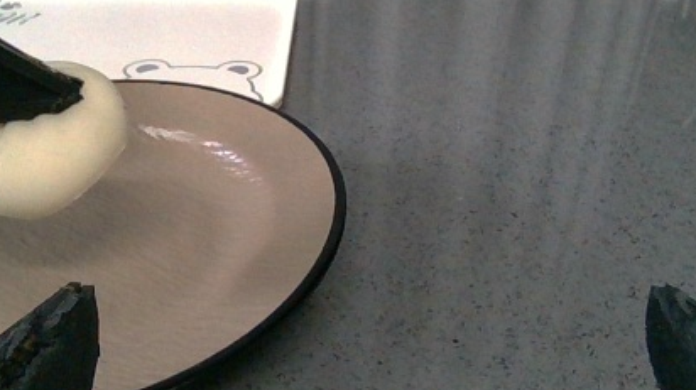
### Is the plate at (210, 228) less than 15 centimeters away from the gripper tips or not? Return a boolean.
false

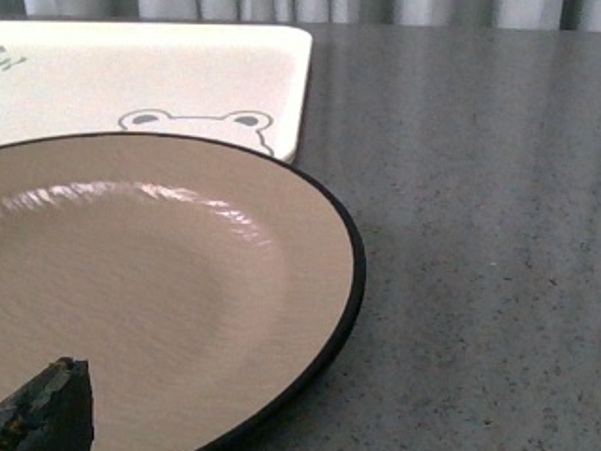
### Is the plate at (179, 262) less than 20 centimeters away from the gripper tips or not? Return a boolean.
false

